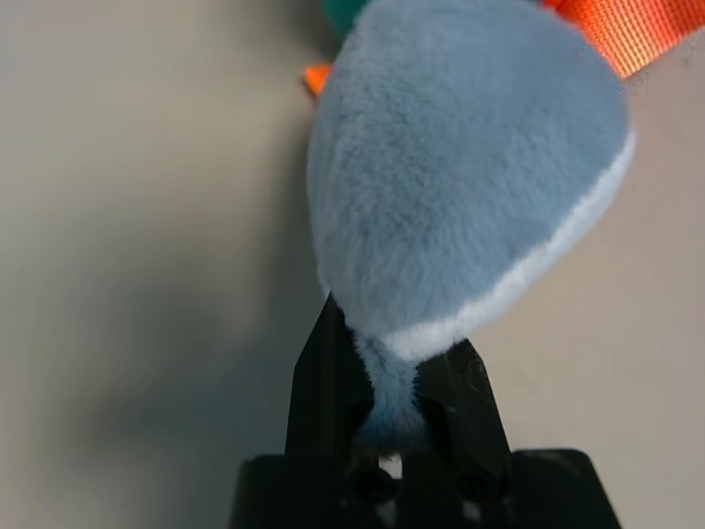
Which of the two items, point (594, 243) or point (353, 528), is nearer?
point (353, 528)

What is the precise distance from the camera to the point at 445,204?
8.3 cm

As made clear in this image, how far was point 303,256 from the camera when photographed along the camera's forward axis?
5.22 inches

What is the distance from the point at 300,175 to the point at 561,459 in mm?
101

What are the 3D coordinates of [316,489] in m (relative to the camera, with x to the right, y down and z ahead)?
(-0.005, 0.030, 0.063)

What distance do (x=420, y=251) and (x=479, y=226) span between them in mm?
11

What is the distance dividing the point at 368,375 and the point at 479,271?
0.03 m

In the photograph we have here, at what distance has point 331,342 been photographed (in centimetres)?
9.0

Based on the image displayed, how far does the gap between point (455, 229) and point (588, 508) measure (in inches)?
1.78

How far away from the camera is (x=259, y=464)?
0.07 meters

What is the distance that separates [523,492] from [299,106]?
122 millimetres

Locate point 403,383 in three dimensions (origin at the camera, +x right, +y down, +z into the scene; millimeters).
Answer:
(9, 21, 85)

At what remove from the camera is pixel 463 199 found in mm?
83

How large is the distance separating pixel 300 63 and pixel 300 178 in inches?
1.62

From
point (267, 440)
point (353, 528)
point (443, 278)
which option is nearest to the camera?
point (353, 528)

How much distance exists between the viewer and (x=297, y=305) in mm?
128

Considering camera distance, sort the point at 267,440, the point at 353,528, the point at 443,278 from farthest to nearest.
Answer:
the point at 267,440
the point at 443,278
the point at 353,528

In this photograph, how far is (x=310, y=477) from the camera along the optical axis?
6.4 centimetres

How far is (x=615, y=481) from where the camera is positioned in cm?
12.4

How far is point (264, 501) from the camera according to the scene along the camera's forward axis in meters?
0.06

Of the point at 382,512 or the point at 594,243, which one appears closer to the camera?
the point at 382,512

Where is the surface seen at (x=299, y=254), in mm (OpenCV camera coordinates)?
(-15, -3, 132)
